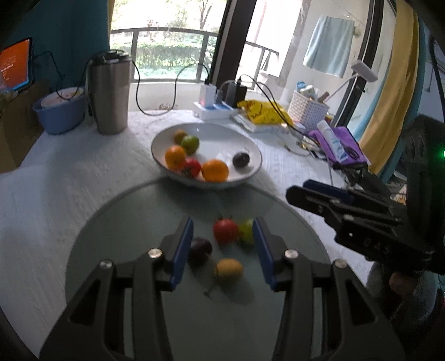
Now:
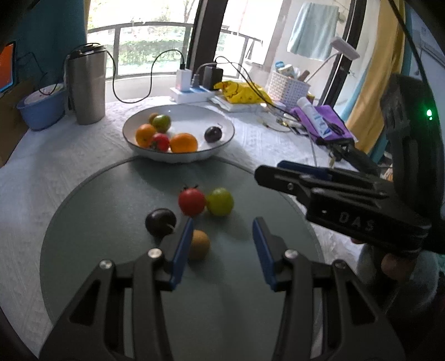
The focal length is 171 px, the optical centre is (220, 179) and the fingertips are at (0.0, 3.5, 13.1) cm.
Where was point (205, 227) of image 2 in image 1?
[237, 256]
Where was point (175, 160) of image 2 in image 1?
[206, 187]
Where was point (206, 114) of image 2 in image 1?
[232, 135]
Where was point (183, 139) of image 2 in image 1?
[215, 167]
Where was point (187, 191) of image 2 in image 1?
[222, 222]
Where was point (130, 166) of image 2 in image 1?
[159, 188]
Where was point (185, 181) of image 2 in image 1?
[218, 210]
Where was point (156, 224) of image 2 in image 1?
[194, 253]
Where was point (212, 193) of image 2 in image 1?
[245, 224]
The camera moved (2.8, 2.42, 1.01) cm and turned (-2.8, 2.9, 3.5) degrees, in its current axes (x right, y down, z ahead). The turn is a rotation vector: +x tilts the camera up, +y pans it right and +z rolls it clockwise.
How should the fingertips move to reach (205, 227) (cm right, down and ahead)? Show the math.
Same point in image 1: (237, 256)
Lens distortion: too large to triangulate
Depth ≈ 16.6 cm
Right of the camera ≈ -1.6 cm
Down from the camera ≈ 4.8 cm
From the fingertips = (right, down, depth) − fingertips = (-1.6, 4.8, 16.6) − (0.0, 3.5, 13.1) = (-1.6, 1.3, 3.5) cm
Would closing now pinch that exact spot? no
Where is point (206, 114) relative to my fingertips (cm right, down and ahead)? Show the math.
Same point in image 1: (232, 135)
Lens distortion: too large to triangulate
Depth ≈ 31.1 cm
Right of the camera ≈ -2.7 cm
Down from the camera ≈ -12.5 cm
From the fingertips = (right, down, depth) − fingertips = (-2.7, -12.5, 31.1) − (0.0, 3.5, 13.1) = (-2.7, -16.0, 18.0) cm
Would closing now pinch that exact spot? no
